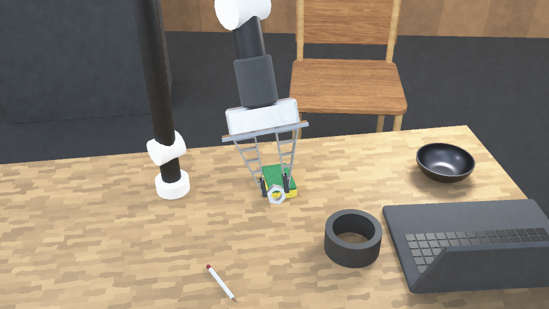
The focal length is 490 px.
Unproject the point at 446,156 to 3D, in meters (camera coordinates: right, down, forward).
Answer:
(0.387, 0.003, 1.100)

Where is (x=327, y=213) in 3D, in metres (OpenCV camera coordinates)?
(0.106, 0.118, 0.977)

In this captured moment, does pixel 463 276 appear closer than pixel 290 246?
Yes

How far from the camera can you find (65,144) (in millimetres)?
2432

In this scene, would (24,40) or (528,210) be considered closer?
(528,210)

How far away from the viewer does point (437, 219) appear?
0.941 m

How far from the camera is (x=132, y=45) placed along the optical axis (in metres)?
2.428

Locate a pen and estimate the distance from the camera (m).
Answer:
[220, 282], 0.831 m

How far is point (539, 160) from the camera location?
7.475 ft

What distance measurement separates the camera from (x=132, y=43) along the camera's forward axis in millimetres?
2425

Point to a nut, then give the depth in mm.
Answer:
(276,188), 730 mm

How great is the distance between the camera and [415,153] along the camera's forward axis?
3.734 ft

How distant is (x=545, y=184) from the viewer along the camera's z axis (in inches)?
84.16

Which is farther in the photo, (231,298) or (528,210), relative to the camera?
(528,210)

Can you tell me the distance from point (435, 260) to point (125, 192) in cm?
64.8

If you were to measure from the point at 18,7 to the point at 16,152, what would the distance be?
2.236 ft

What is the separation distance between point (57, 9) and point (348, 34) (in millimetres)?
1354

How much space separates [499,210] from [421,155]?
0.203 metres

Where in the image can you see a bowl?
[445, 162]

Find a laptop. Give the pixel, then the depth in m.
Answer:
[473,262], 0.693 m

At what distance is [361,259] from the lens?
0.850 meters
